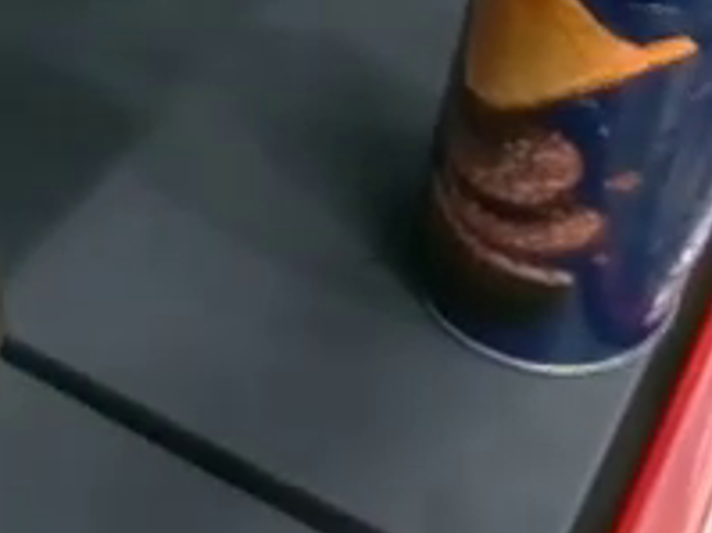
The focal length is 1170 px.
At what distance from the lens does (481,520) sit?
0.233 m

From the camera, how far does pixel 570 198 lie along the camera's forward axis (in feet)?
0.734

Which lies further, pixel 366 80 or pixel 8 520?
pixel 366 80

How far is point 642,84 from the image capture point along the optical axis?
19.9cm

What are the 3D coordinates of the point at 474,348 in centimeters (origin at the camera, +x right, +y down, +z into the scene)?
(2.6, 1.9, 26.1)

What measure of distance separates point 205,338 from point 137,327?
0.015m

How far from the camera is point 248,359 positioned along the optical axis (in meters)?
0.254

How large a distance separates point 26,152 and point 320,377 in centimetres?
9.5

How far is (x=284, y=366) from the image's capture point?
9.98 inches

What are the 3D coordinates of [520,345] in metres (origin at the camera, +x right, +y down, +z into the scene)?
(0.036, 0.018, 0.257)

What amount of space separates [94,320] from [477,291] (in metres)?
0.083

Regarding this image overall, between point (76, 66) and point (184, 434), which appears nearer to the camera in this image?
point (184, 434)

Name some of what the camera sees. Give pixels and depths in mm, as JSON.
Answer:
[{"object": "shelf", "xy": [73, 44], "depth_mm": 313}]

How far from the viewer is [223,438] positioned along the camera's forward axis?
0.241 metres

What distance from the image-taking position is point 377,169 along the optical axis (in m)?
0.294

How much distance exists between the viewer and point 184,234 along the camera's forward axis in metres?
0.275

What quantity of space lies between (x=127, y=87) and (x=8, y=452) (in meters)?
0.109
